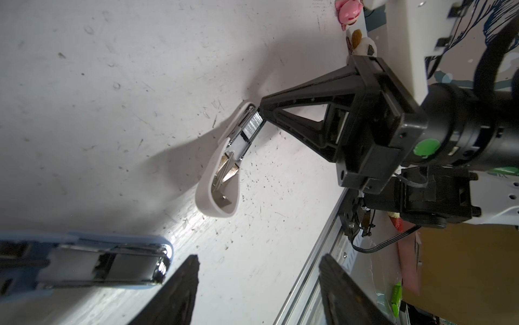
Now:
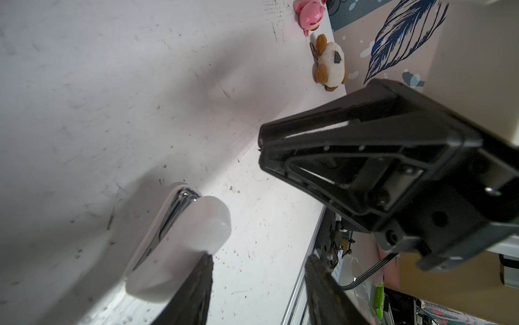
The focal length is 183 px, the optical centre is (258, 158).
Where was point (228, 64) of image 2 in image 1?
[284, 41]
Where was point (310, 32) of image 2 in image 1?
[347, 27]
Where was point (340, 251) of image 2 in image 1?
[361, 228]
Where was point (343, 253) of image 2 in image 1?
[363, 233]
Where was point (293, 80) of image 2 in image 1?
[330, 65]
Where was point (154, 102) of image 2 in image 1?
[240, 56]
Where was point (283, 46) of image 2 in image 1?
[324, 35]
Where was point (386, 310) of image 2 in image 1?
[403, 310]
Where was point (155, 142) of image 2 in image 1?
[239, 83]
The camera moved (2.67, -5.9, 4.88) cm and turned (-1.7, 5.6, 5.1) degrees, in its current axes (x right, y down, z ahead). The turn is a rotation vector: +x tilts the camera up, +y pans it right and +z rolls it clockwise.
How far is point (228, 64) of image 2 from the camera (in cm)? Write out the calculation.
In image 1: (284, 41)
Lens distortion: small, but non-square pixels can throw off triangulation
Estimated depth: about 17.2 cm
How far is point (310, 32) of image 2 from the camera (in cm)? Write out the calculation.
In image 1: (347, 27)
Lens distortion: small, but non-square pixels can throw off triangulation
Estimated depth: about 31.7 cm
